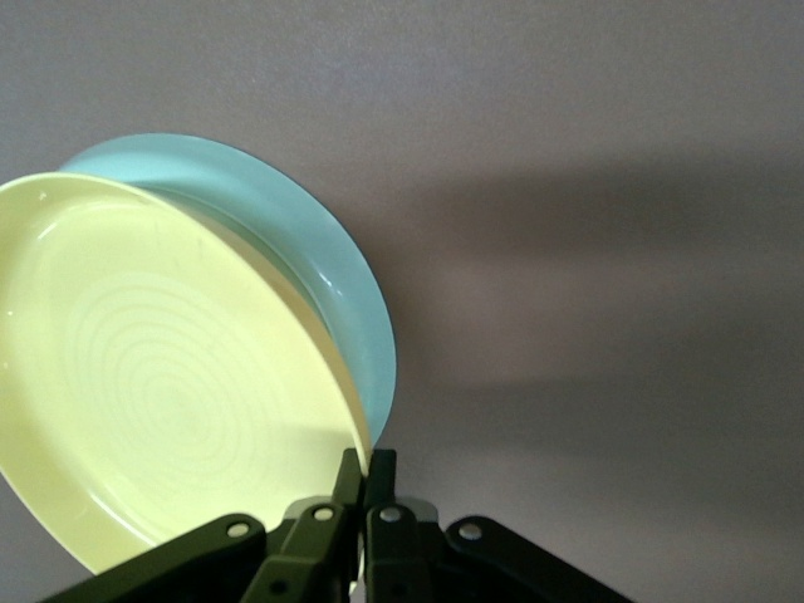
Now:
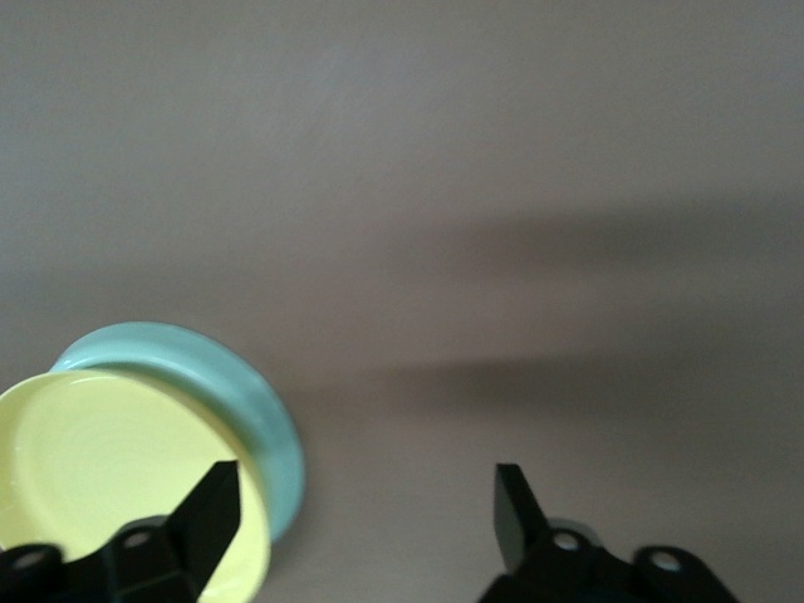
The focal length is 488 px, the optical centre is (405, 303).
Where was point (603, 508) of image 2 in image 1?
out of view
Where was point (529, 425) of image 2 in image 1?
[779, 277]
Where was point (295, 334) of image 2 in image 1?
[392, 131]
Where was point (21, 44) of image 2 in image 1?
out of view
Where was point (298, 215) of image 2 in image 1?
out of view
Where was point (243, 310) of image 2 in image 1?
[306, 93]
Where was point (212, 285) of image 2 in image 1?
[256, 50]
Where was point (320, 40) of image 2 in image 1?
out of view
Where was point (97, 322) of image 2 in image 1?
[78, 131]
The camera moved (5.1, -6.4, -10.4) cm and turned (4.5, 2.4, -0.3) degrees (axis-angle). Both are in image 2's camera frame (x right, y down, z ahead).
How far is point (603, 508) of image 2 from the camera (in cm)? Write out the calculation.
Same point in image 1: out of view, so can't triangulate
Estimated depth ≈ 28.5 cm
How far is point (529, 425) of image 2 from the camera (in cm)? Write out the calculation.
Same point in image 1: (779, 277)
Lens distortion: small
Without the rotation = (779, 277) rotated by (-4.5, -2.4, 0.3) degrees = (747, 317)
Shift in x = 747 - 529 = 218 px
Pixels from centre = 747 - 405 = 342 px
Depth = (focal length · move right - pixels from centre · move ahead) / shift = (488 · 5.1 - 342 · (-10.4)) / 218 = (2488.8 - (-3556.8)) / 218 = 6045.6 / 218 = 27.7 cm
